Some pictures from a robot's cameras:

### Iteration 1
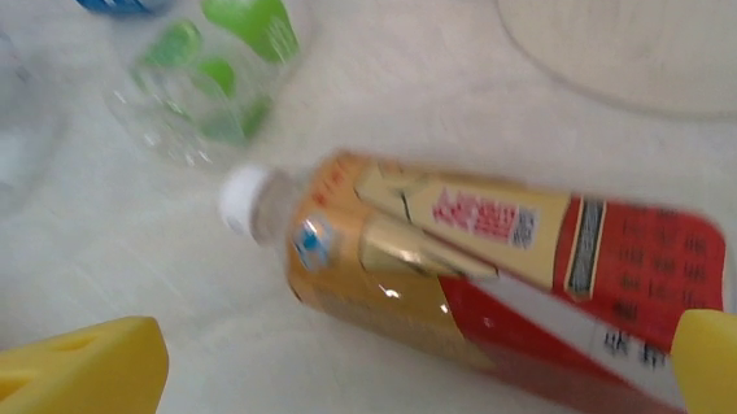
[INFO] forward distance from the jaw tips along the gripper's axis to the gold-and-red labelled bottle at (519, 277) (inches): 2.0
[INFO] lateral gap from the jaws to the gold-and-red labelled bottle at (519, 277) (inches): right 1.2
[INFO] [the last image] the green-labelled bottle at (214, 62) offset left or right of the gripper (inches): left 3.9

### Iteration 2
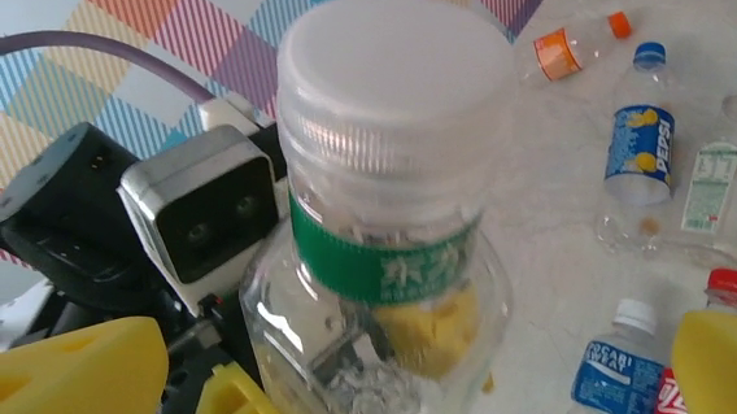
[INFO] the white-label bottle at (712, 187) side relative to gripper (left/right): right
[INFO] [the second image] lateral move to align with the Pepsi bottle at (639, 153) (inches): right 8.0

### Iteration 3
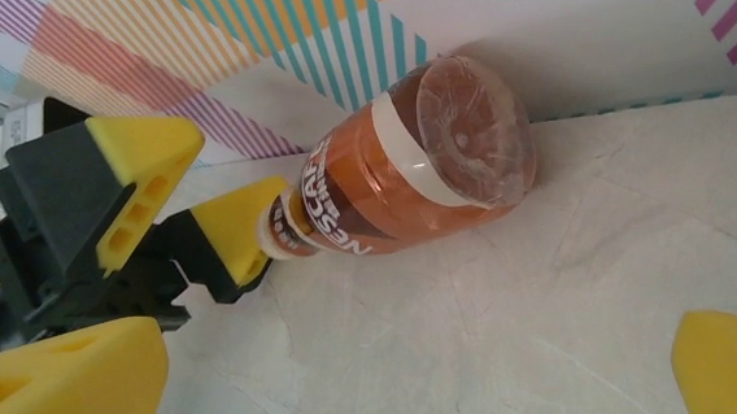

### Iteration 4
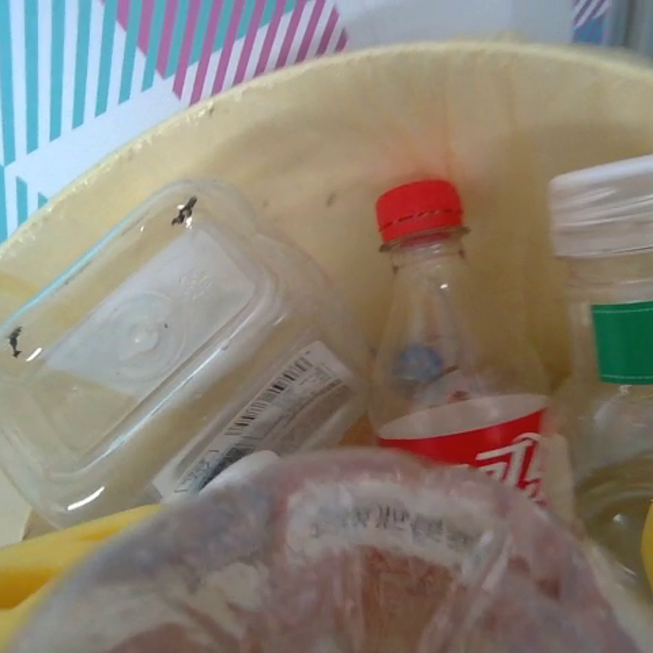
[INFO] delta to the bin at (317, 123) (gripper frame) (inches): left 1.4 / up 2.1 / forward 5.6
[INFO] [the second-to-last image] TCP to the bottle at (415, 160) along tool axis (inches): 2.3
